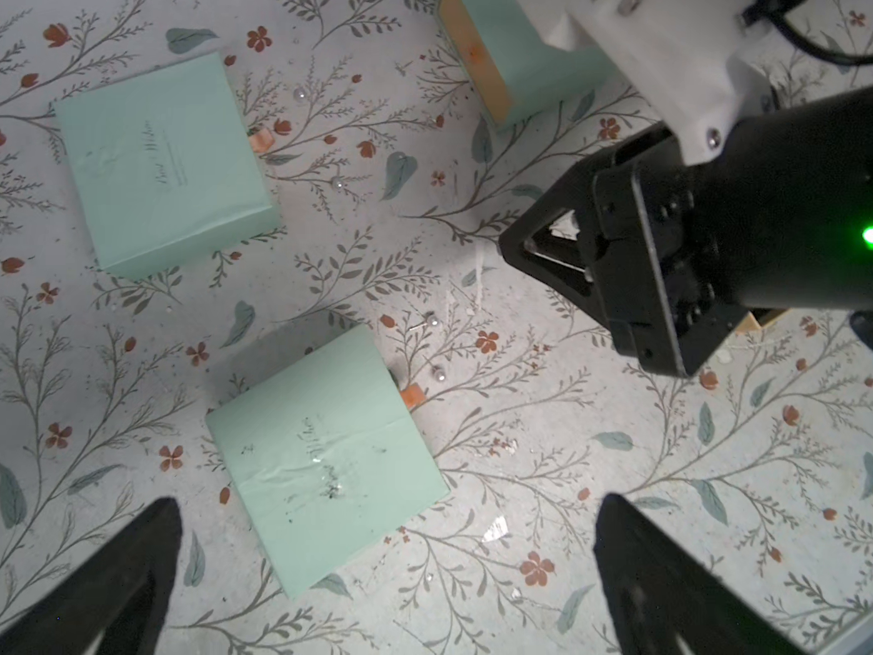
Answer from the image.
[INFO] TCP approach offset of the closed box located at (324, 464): 84 millimetres
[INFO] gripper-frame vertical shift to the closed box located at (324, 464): 81 millimetres down
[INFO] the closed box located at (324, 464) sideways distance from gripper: 30 millimetres left
